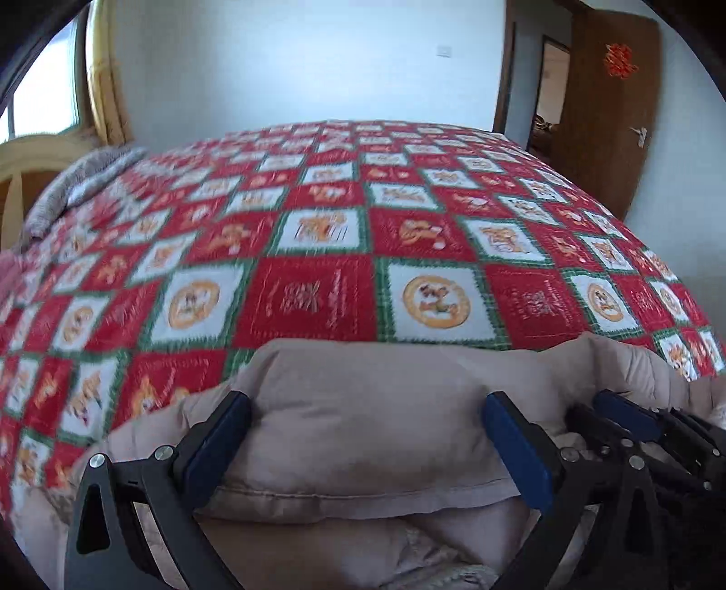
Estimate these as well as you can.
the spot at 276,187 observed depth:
35.6 cm.
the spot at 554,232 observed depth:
29.9 cm.
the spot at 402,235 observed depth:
25.6 cm.
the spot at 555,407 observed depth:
11.9 cm.
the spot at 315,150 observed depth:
50.5 cm.
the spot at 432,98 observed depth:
143.7 cm.
